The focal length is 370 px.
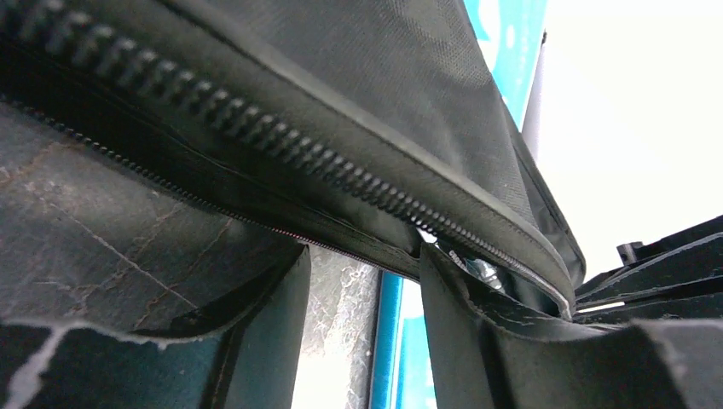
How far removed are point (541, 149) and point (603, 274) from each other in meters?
0.252

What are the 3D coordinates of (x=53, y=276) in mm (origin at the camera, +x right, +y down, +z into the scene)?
(-71, 16, 83)

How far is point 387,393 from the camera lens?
0.198m

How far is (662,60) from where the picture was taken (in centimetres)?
47.4

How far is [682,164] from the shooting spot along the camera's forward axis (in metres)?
0.515

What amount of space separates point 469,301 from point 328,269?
9.1 cm

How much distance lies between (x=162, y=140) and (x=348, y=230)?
0.069 m

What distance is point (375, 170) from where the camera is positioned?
0.200ft

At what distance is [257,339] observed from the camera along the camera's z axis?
0.077 m

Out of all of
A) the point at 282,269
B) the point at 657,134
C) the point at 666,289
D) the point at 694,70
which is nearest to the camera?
the point at 282,269

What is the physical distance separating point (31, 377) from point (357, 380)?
18.3cm

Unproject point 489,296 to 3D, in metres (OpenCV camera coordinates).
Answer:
(0.030, 0.022, 0.091)

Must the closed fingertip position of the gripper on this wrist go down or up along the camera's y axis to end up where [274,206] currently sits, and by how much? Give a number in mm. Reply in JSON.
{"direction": "up", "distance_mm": 18}

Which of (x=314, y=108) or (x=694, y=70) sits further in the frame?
(x=694, y=70)

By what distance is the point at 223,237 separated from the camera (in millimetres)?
120

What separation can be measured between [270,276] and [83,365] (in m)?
0.071

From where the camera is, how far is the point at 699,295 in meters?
0.203

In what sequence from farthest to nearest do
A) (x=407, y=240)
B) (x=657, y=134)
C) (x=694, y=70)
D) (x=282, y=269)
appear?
(x=657, y=134) > (x=694, y=70) > (x=407, y=240) > (x=282, y=269)

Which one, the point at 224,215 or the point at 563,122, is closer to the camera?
the point at 224,215

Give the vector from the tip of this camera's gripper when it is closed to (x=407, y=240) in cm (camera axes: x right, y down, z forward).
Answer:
(1.8, -0.4, 0.5)

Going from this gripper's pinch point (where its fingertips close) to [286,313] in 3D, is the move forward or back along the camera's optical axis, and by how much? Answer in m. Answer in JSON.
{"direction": "back", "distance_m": 0.047}

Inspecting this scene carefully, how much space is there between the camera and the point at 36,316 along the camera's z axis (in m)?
0.081

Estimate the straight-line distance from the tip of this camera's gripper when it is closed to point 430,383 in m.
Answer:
0.123

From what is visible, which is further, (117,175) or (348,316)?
(348,316)

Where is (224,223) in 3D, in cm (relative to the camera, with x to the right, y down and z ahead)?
(-4.6, 0.6, 12.0)

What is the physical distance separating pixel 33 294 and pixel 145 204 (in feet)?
0.099

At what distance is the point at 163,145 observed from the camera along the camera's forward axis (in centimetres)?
9.7
